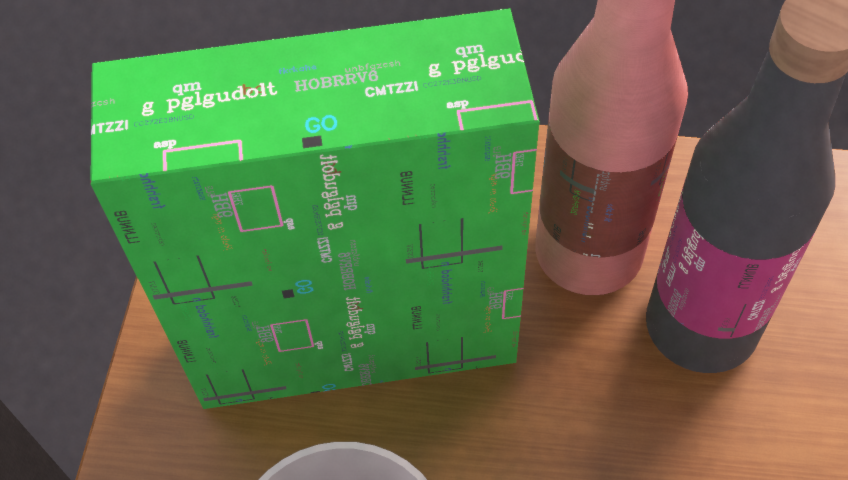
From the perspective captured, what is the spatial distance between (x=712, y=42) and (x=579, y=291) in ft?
4.453

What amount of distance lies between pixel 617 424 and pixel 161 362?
0.238m

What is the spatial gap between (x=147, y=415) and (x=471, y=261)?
201 millimetres

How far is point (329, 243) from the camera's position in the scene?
455 mm

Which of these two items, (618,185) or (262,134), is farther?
(618,185)

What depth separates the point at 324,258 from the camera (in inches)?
18.26

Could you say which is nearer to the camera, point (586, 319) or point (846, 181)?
point (586, 319)

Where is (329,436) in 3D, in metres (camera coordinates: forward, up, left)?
(0.562, -0.099, 0.048)

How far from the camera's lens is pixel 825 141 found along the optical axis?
0.438 metres

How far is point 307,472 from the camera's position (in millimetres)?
484

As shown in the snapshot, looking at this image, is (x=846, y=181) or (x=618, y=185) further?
(x=846, y=181)

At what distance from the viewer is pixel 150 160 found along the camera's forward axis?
0.401 meters

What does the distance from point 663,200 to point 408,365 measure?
0.180m

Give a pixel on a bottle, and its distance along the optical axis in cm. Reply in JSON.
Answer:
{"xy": [753, 197], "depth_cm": 44.9}

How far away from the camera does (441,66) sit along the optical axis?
420 millimetres

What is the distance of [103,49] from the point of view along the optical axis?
1.878 metres

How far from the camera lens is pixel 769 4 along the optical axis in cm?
188.8

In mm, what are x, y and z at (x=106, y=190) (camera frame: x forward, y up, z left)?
(402, 18, 114)
